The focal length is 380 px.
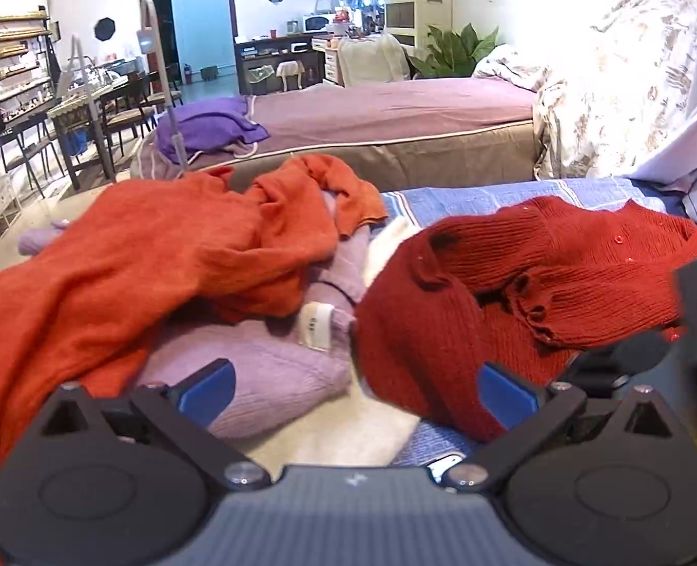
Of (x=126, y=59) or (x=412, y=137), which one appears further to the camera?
(x=126, y=59)

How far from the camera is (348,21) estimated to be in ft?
11.050

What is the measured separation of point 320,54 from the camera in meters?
3.865

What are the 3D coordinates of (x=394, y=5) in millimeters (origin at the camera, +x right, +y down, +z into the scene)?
(336, -2056, 2289)

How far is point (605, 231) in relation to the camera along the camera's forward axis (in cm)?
49.4

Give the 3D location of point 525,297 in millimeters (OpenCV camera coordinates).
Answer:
(189, 16, 379)

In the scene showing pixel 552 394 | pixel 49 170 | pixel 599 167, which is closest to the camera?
pixel 552 394

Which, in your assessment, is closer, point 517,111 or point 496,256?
point 496,256

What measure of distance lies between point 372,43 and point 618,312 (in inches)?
93.90

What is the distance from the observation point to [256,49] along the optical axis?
12.802 ft

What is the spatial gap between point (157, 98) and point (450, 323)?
389.8 centimetres

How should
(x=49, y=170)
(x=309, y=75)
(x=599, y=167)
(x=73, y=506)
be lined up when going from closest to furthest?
1. (x=73, y=506)
2. (x=599, y=167)
3. (x=49, y=170)
4. (x=309, y=75)

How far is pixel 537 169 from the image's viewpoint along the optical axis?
1.210m

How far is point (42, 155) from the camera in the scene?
263.9 centimetres

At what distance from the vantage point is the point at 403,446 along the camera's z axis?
269 mm

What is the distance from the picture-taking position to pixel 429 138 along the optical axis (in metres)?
1.000

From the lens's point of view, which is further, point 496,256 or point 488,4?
point 488,4

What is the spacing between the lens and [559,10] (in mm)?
1310

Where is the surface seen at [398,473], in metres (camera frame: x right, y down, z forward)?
(0.009, 0.034, 0.062)

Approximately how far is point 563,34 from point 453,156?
1.159 metres

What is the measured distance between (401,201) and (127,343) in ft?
1.543

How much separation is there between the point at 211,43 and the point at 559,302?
505.0cm

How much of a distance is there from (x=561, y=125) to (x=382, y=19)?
91.42 inches
